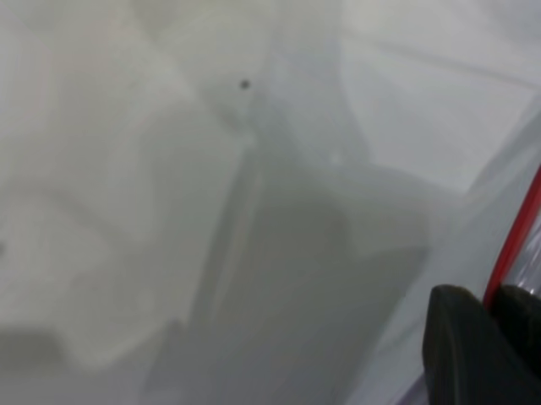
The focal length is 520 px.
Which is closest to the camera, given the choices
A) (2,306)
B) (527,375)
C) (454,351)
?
(527,375)

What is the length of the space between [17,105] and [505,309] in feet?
0.607

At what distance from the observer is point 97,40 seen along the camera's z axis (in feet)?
0.738

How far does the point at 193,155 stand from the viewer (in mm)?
239

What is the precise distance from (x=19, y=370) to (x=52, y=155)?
8.2 centimetres

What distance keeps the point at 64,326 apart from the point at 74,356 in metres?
0.012

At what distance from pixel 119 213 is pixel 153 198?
1.6cm

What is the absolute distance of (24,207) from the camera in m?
0.197

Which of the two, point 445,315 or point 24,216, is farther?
point 24,216

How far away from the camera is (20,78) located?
205 millimetres

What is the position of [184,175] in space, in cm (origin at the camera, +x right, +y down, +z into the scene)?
(-4.2, -1.5, 23.5)

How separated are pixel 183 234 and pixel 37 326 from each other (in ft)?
0.221

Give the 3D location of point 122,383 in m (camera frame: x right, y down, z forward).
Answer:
(-0.061, 0.069, 0.207)

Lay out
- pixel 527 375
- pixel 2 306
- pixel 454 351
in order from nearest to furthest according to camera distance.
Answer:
pixel 527 375
pixel 454 351
pixel 2 306

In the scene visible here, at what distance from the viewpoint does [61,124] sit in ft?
0.689

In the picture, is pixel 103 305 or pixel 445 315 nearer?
pixel 445 315

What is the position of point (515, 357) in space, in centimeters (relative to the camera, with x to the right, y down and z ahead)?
(4.3, 2.7, 9.4)

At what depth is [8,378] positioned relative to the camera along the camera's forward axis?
7.29 inches

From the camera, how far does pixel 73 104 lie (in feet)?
0.703

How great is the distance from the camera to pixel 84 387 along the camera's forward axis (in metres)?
0.199

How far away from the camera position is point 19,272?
193 millimetres

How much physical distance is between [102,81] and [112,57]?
0.012 m

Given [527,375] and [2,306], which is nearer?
[527,375]
